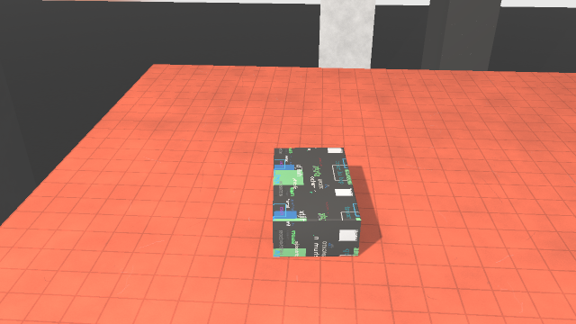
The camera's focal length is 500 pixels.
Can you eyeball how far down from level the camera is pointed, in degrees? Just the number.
29
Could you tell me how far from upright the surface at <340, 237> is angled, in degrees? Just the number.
0
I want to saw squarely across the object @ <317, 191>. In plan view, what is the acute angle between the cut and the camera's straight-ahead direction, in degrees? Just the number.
89
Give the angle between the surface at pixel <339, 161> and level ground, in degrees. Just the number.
0
